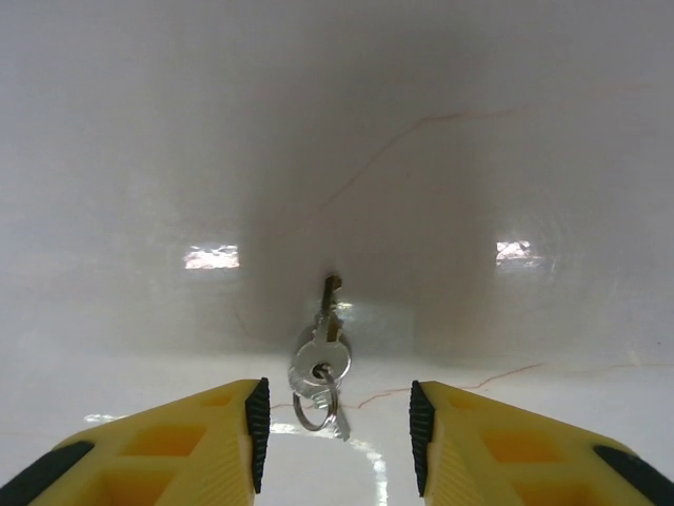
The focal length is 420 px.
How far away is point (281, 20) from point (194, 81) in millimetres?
21

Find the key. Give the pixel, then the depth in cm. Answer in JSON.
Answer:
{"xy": [324, 337], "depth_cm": 10.0}

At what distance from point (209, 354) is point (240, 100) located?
2.54 inches

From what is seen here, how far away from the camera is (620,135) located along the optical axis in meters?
0.078

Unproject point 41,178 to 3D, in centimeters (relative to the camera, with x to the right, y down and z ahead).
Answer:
(-6.7, -1.7, 9.3)

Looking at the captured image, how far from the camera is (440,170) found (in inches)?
3.31

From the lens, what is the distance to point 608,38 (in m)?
0.072

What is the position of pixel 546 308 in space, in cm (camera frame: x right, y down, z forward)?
(4.8, 1.3, 9.4)

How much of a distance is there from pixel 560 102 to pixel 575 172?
14 millimetres

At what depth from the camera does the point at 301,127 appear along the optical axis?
8.3 cm

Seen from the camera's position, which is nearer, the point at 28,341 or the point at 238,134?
the point at 238,134

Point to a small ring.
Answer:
(313,411)

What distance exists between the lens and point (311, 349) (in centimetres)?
10.2

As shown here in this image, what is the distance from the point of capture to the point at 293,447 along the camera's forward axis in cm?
12.0

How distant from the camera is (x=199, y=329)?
0.346ft

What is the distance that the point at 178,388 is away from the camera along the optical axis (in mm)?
114

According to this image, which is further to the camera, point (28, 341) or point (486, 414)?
point (28, 341)
